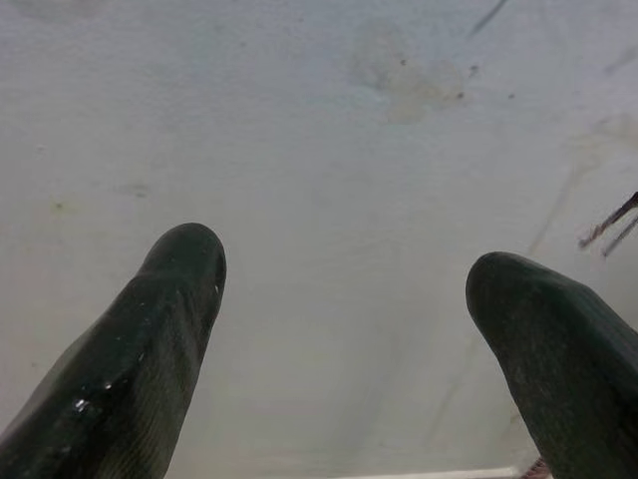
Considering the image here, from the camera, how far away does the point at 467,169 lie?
1.426ft

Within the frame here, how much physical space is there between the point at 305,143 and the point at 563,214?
33.6 centimetres

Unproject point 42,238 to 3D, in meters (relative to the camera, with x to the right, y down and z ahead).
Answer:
(-0.284, -0.001, 0.398)

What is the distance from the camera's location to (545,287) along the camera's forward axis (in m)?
0.077

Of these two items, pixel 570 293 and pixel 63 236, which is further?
pixel 63 236

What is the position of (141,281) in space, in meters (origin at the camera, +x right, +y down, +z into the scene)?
(-0.034, 0.008, 0.073)

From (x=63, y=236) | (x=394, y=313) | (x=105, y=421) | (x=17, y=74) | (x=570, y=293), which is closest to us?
(x=105, y=421)

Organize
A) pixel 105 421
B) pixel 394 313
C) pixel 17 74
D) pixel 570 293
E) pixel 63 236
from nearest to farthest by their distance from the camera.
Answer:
pixel 105 421
pixel 570 293
pixel 17 74
pixel 63 236
pixel 394 313

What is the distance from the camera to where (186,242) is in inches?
3.54

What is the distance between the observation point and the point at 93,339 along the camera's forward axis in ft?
0.198

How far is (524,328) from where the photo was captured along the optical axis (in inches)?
3.14

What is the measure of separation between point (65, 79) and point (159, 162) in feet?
0.316

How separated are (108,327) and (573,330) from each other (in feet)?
0.249

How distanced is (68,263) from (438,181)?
40.4 centimetres

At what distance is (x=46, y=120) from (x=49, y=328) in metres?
0.252

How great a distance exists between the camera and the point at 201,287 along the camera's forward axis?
0.082m

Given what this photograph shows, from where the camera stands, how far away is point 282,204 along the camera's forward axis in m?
0.419

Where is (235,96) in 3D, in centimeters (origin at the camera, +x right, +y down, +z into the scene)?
(-7.9, -12.6, 35.4)

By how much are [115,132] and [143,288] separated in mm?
338

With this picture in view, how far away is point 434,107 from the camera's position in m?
0.389

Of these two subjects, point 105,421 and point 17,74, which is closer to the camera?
point 105,421

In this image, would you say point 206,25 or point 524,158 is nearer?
point 206,25

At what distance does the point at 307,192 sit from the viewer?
417mm
